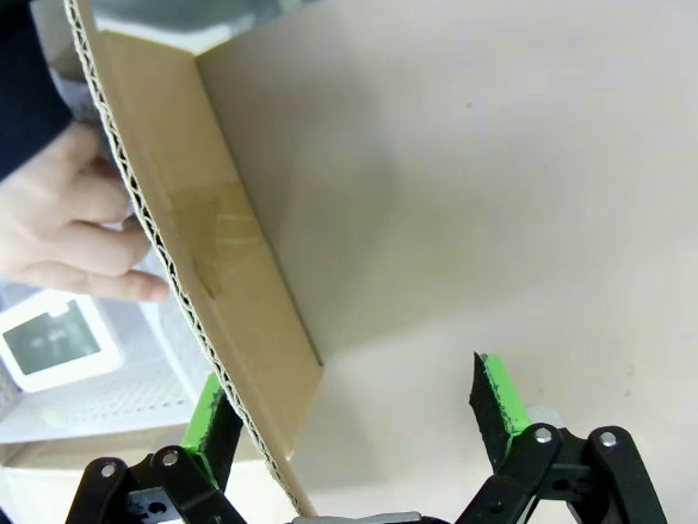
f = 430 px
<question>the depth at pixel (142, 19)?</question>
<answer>Estimated at 259 mm.</answer>
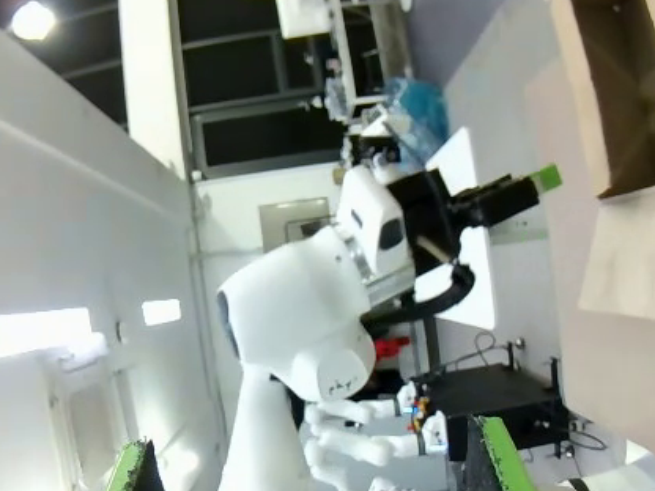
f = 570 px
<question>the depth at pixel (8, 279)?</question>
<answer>Estimated at 1897 mm.</answer>
